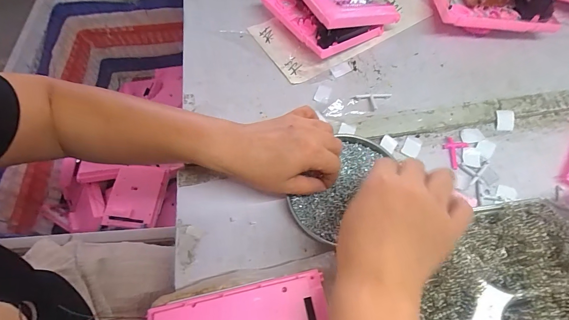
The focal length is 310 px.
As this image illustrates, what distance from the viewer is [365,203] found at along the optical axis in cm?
23.3

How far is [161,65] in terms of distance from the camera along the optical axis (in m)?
1.239

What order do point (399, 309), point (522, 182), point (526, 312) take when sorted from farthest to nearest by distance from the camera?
1. point (522, 182)
2. point (526, 312)
3. point (399, 309)

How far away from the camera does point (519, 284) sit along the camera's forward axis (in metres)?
0.293

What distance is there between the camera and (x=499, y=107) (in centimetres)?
41.1

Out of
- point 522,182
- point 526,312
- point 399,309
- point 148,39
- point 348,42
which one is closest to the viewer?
point 399,309

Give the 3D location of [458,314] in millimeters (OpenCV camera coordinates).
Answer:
(158, 141, 283)

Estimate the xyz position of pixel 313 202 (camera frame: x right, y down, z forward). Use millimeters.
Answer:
(34, 50, 361)

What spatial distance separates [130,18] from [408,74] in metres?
1.004

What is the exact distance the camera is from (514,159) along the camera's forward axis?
385mm

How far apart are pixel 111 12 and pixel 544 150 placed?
1235mm

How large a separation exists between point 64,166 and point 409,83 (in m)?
0.995

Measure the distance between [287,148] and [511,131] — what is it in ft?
1.036

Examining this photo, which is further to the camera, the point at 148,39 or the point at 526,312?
the point at 148,39

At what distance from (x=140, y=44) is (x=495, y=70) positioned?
1.136 m

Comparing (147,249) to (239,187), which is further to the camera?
(147,249)

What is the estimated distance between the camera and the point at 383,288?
7.97 inches

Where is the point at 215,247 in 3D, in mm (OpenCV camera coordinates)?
(-80, 100, 355)

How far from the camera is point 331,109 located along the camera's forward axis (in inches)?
16.23

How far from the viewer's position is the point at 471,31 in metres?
0.463

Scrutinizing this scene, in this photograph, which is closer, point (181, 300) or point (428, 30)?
point (181, 300)

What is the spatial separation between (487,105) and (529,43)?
0.148 meters

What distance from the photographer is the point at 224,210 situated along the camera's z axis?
0.371 meters
